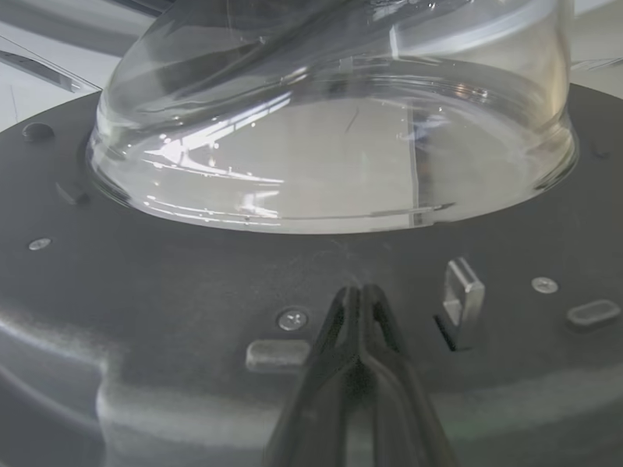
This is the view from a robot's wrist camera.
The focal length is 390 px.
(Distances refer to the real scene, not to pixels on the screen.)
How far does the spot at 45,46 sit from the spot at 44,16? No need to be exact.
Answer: about 27 millimeters
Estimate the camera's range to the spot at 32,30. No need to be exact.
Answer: about 268 millimeters
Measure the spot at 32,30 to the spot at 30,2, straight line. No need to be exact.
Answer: about 22 millimeters
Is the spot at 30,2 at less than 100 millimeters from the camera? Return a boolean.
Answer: false
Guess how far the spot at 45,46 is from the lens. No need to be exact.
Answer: about 283 millimeters
